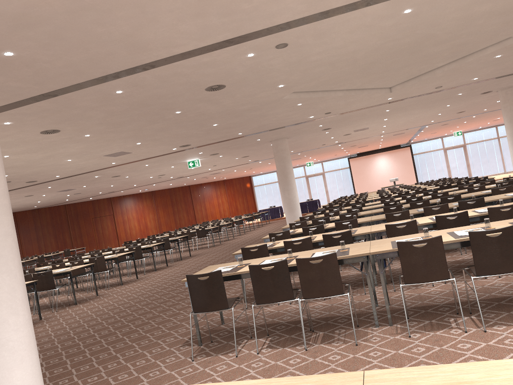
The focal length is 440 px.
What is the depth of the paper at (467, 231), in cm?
492.4
